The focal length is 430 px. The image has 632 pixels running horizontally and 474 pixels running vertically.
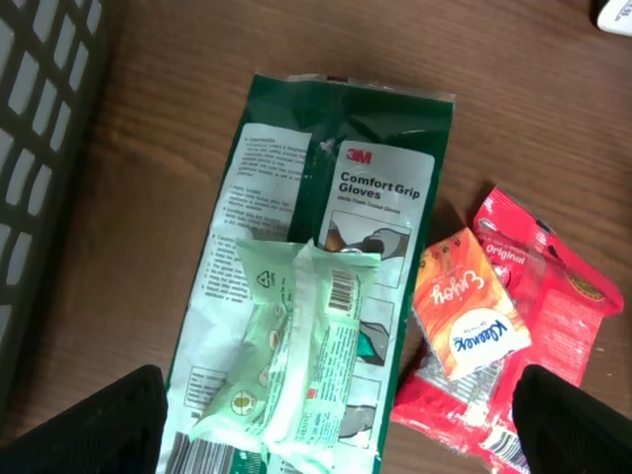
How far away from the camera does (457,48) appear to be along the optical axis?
12.86 inches

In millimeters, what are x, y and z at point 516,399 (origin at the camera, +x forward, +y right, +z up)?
(94, 45, -37)

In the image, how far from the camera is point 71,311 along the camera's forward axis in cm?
26.6

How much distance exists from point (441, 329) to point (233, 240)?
136 mm

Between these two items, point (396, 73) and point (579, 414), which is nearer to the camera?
point (579, 414)

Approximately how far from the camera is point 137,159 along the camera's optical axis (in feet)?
0.942

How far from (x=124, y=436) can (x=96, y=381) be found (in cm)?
20.6

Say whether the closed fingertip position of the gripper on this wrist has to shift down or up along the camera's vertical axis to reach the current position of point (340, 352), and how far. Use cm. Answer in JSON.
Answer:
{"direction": "down", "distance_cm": 2.9}

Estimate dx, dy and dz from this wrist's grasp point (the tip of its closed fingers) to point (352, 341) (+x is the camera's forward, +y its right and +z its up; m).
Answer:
(0.142, 0.017, -0.024)

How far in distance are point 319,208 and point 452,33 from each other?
0.187 meters

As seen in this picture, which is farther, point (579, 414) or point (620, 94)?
point (620, 94)

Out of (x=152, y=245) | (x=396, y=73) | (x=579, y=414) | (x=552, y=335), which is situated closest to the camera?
(x=579, y=414)

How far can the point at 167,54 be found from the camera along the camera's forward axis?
30.4cm

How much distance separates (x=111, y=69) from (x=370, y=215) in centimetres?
20.4

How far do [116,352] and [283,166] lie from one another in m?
0.153

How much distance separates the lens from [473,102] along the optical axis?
31.9cm

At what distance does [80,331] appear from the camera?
10.40 inches

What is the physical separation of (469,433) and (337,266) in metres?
0.127

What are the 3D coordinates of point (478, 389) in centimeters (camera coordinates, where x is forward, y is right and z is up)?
(24.4, 9.5, -8.9)

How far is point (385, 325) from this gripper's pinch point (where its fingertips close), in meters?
0.167

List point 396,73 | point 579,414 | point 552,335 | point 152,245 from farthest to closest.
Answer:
1. point 396,73
2. point 152,245
3. point 552,335
4. point 579,414

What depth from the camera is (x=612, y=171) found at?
0.318 meters

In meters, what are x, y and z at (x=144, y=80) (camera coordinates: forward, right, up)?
(0.298, -0.118, 0.107)

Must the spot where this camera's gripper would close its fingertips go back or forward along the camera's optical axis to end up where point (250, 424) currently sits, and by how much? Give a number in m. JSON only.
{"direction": "forward", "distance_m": 0.124}

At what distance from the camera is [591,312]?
24.8cm

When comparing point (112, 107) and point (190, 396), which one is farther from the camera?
point (112, 107)

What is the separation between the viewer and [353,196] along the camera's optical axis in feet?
0.870
